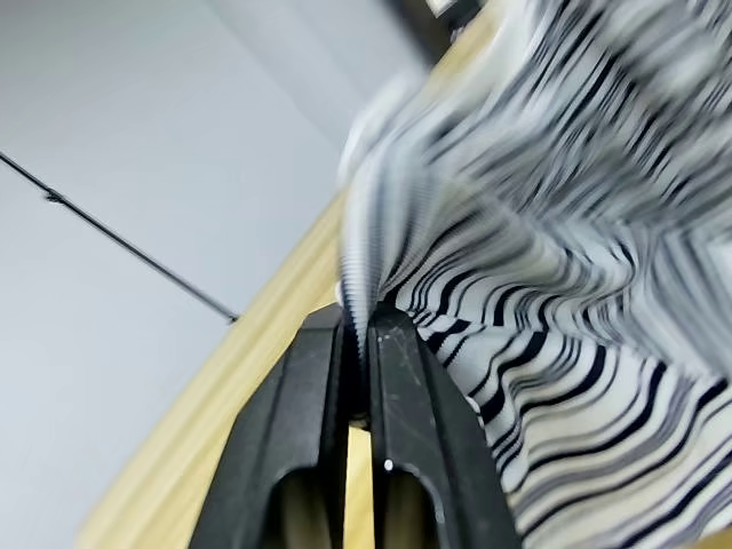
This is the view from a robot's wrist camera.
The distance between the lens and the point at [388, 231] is 0.088 m.
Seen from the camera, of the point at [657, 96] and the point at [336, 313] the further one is the point at [657, 96].
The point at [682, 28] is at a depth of 0.133 m.
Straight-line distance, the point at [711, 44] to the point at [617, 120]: 0.043 m.
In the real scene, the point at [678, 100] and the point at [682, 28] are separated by 0.030 m, point to point.
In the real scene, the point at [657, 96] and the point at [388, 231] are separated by 0.155 m, point to point.
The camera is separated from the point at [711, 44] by 0.136 m.
